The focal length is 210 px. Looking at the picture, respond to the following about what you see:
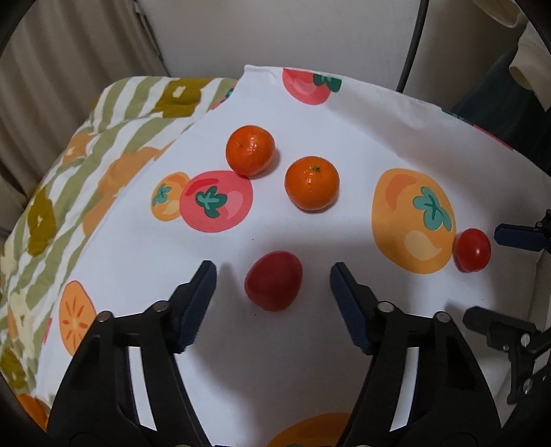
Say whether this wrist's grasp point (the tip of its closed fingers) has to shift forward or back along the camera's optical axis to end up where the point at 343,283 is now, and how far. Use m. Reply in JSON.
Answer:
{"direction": "back", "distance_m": 0.037}

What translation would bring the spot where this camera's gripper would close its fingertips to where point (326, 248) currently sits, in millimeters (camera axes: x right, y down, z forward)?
(34, -10, 4)

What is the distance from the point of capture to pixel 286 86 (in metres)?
0.211

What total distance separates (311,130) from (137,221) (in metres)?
0.179

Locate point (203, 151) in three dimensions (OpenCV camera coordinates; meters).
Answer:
(-0.068, -0.056, 0.191)

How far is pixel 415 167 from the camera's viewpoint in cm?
15.7

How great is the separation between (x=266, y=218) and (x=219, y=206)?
3.9 cm

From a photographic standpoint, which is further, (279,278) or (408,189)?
(408,189)

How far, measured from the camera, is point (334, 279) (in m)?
0.108

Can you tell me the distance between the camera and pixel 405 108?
13.2 centimetres

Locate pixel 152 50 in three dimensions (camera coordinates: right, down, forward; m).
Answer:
(-0.658, -0.870, 0.757)

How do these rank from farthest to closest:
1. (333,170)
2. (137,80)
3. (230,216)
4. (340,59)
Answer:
(137,80) → (340,59) → (230,216) → (333,170)

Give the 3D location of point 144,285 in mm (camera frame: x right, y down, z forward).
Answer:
(-98, 57, 132)

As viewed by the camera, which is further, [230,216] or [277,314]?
[230,216]

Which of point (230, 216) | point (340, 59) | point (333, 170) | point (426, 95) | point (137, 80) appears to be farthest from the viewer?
point (137, 80)

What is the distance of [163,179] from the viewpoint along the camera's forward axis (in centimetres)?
18.0

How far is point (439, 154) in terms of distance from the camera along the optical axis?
13.1 cm

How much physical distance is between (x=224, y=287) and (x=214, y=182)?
0.280 feet

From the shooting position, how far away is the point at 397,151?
0.538 feet

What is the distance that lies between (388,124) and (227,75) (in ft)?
2.900

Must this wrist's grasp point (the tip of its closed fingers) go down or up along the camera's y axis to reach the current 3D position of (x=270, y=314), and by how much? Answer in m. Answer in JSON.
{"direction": "down", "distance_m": 0.028}

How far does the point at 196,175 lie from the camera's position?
0.580 ft

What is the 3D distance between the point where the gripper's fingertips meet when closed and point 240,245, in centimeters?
2.7

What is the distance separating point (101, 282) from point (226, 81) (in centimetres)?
54.3

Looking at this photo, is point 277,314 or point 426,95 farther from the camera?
point 426,95

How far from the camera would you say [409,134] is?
142 millimetres

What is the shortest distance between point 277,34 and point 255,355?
787 mm
